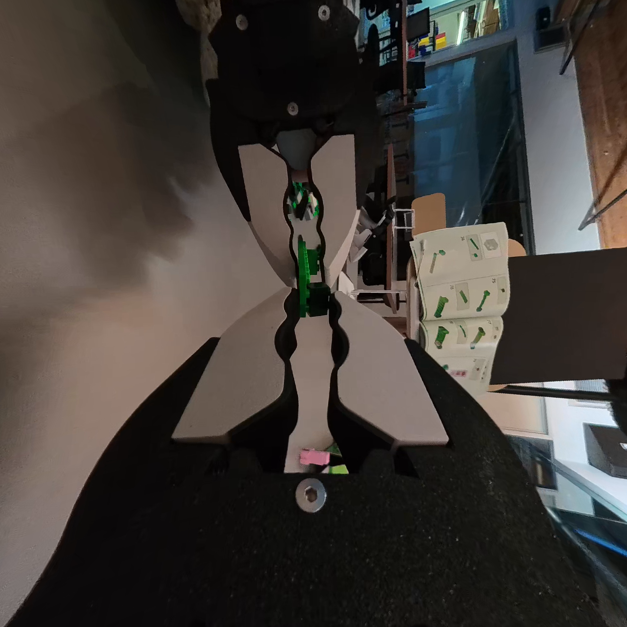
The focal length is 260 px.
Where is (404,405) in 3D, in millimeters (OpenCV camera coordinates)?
(24, 25, 71)

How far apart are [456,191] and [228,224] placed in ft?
16.456

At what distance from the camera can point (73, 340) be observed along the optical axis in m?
0.129

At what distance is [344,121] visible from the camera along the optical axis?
0.478 feet

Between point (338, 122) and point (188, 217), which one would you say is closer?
point (338, 122)

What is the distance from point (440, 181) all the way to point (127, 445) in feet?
17.335

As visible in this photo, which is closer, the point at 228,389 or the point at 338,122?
the point at 228,389

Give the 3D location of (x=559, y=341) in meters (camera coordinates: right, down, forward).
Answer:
(0.528, 0.060, 0.563)

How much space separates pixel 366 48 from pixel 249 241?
4121mm

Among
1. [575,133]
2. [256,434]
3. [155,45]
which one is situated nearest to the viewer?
[256,434]

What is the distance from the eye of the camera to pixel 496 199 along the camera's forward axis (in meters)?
3.971

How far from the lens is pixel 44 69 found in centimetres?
11.9

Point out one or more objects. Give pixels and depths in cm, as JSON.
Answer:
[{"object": "green plate", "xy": [303, 268], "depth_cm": 13.2}, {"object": "open instruction booklet", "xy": [464, 295], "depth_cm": 52.5}, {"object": "dark green brick", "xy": [319, 300], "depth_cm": 13.3}]

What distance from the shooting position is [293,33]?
0.130 metres

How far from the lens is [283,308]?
0.110 metres

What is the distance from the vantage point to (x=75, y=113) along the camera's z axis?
0.130 metres

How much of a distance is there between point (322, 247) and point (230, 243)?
0.359 feet

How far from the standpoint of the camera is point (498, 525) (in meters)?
0.049
